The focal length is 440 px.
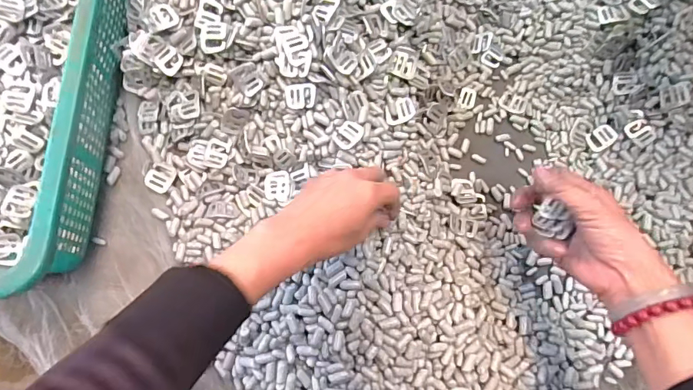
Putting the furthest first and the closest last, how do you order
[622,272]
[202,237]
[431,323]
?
[202,237]
[431,323]
[622,272]

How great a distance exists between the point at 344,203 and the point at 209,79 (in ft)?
0.794

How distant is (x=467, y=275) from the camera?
46.3 cm

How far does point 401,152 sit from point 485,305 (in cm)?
18.9

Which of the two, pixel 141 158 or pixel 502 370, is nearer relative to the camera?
pixel 502 370

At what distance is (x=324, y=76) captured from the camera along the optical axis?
0.460m

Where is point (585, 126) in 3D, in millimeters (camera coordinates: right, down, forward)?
(296, -85, 545)

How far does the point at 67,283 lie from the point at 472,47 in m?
0.536

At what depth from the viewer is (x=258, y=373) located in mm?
431

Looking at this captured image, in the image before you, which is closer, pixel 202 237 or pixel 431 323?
pixel 431 323

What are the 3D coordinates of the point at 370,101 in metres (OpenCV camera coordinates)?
(0.027, -0.104, 0.492)

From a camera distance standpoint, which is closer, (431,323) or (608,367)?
(431,323)

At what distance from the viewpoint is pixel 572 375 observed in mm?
466

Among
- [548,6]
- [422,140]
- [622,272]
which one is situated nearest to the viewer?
[622,272]

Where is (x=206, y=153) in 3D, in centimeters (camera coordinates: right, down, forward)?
(-15.9, -4.7, 49.8)

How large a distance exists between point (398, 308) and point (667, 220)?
32.3cm

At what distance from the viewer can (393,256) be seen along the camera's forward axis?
1.478 feet

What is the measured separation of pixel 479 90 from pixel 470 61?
1.55 inches

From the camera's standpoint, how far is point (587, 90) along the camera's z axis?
55.3cm

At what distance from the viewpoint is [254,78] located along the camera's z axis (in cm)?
47.3

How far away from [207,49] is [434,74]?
260 mm

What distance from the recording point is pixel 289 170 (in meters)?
0.502

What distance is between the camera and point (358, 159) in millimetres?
478
